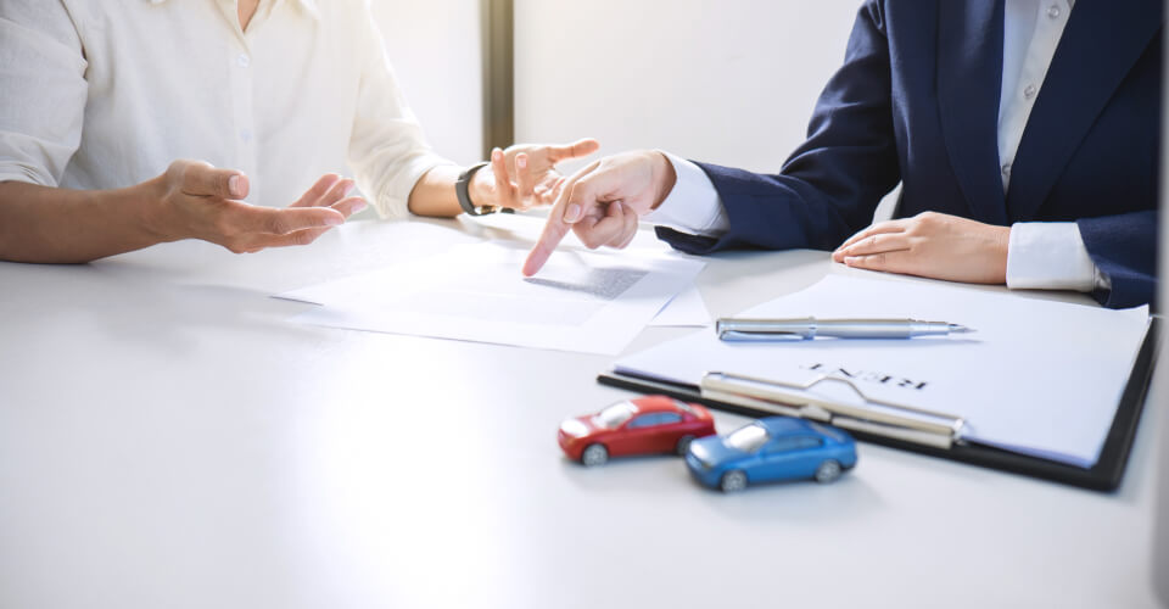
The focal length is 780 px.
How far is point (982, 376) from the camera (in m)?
0.50
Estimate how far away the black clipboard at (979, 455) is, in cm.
39.2
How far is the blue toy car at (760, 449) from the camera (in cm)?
36.4
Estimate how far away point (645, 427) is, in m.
0.39
